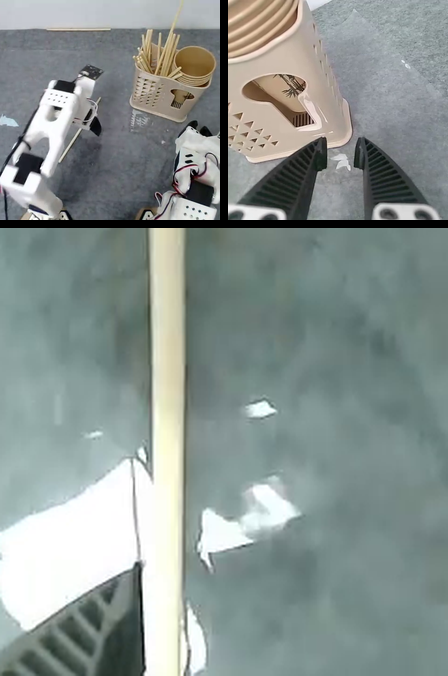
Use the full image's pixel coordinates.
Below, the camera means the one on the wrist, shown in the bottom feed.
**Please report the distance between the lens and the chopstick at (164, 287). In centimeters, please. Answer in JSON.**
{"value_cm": 14.5}

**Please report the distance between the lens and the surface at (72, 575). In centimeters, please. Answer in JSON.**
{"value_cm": 16.4}

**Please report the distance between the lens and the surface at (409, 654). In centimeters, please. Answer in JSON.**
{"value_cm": 17.1}

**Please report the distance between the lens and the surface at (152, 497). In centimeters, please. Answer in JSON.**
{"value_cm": 15.8}

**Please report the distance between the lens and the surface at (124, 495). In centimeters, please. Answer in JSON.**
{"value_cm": 15.8}

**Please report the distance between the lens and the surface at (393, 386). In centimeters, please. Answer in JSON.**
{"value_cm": 15.2}

